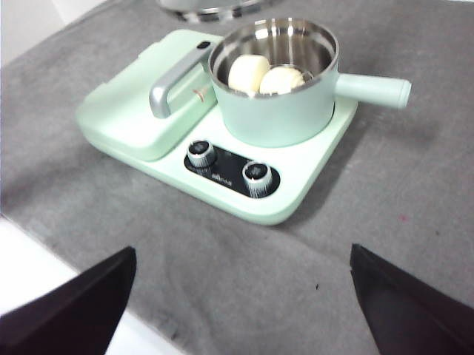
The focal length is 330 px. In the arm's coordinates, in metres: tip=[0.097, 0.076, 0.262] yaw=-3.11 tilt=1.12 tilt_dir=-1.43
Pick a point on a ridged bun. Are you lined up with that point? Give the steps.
Ridged bun: at (281, 80)
Where the gripper would land if lowered straight down: below the picture
Gap right in the picture ≈ 0.021 m
Gap up in the picture ≈ 0.295 m
Picture right, in the arm's axes = (cos(yaw), sin(yaw)) = (cos(-3.11), sin(-3.11)) = (-1.000, -0.032)
Picture up, in the arm's axes = (-sin(yaw), cos(yaw)) = (0.032, -1.000)
Move = gap right × picture right + gap up × picture up = 0.021 × (-1.000, -0.032) + 0.295 × (0.032, -1.000) = (-0.012, -0.296) m
Goal = tip + move = (0.097, 0.076) + (-0.012, -0.296) = (0.085, -0.220) m
Distance to move = √((-0.012)² + (-0.296)²) = 0.296 m
Lined up (within 0.02 m)? 0.296 ≥ 0.02, so no
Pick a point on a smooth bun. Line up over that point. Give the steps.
Smooth bun: at (248, 72)
Where the gripper would land if lowered straight down: below the picture
Gap right in the picture ≈ -0.019 m
Gap up in the picture ≈ 0.318 m
Picture right, in the arm's axes = (cos(yaw), sin(yaw)) = (cos(-3.11), sin(-3.11)) = (-1.000, -0.032)
Picture up, in the arm's axes = (-sin(yaw), cos(yaw)) = (0.032, -1.000)
Move = gap right × picture right + gap up × picture up = -0.019 × (-1.000, -0.032) + 0.318 × (0.032, -1.000) = (0.029, -0.317) m
Goal = tip + move = (0.097, 0.076) + (0.029, -0.317) = (0.126, -0.241) m
Distance to move = √(0.029² + (-0.317)²) = 0.318 m
Lined up already (within 0.02 m)? 0.318 ≥ 0.02, so no
